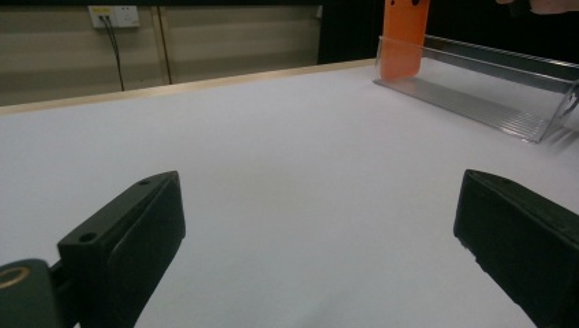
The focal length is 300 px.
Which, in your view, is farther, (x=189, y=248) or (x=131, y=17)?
(x=131, y=17)

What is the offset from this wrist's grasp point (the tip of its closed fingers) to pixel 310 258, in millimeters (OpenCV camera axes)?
(4, 53, 77)

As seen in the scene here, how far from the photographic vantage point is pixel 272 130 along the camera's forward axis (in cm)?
33.8

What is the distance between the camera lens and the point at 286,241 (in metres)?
0.20

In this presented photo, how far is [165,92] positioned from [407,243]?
1.400ft

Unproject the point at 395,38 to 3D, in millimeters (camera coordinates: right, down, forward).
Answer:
(169, -201, 472)

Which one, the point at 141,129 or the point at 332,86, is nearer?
the point at 141,129

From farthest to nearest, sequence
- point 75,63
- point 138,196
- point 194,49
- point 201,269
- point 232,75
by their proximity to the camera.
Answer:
point 232,75 > point 194,49 > point 75,63 > point 201,269 > point 138,196

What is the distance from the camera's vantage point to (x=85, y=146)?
286 mm

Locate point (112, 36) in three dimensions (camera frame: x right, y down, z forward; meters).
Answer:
(-0.742, -0.536, 1.231)

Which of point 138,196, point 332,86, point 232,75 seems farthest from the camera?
point 232,75

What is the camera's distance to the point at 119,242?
0.202 ft

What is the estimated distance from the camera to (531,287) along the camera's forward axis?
0.07 meters

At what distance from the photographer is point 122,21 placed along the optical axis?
3.986ft

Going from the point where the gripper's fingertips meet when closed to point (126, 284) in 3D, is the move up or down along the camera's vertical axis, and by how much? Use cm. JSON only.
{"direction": "down", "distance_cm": 1.9}

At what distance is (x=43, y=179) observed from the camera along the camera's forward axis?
242 millimetres

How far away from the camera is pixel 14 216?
206mm

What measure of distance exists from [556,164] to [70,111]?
541 millimetres

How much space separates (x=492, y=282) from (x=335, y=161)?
0.15 meters

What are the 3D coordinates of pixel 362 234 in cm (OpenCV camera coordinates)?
(5.2, 5.0, 21.1)

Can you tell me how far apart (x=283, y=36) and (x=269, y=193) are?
169.8cm

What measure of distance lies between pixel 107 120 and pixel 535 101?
48.3 cm

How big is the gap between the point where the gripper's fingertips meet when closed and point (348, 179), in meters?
0.16

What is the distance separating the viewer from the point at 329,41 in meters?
1.49

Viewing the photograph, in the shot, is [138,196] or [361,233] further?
[361,233]

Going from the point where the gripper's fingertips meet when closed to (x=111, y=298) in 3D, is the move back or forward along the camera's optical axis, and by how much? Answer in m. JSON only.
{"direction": "back", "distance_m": 0.054}

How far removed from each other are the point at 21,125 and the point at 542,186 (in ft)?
1.72
